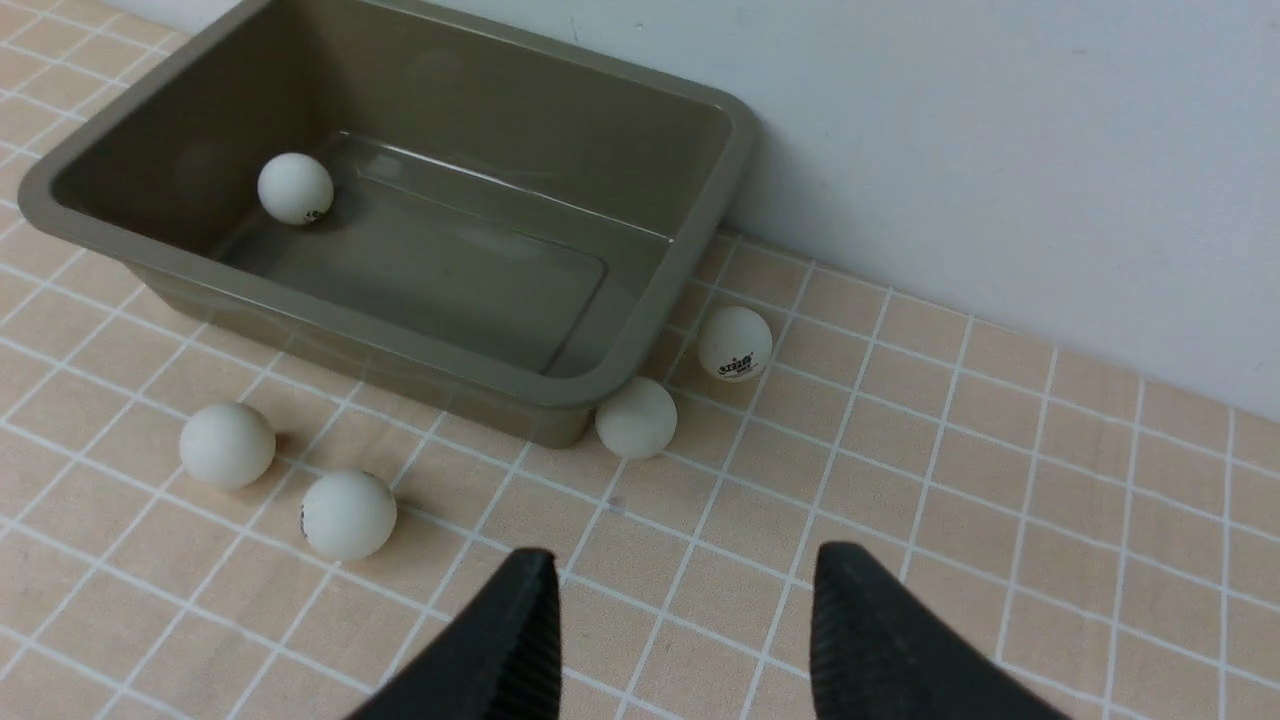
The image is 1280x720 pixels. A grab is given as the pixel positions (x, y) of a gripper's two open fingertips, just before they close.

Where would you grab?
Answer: [[288, 490], [433, 561]]

